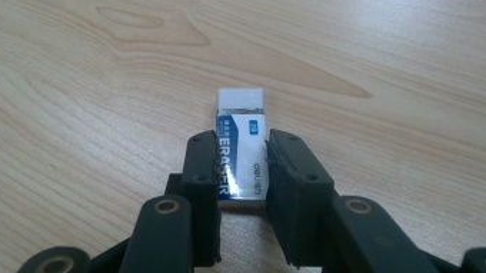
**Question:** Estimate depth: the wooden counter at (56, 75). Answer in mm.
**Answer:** around 137 millimeters

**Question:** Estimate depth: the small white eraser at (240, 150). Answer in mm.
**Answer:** around 91 millimeters

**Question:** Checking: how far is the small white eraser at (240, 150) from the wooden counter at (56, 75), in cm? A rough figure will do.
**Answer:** around 10 centimeters

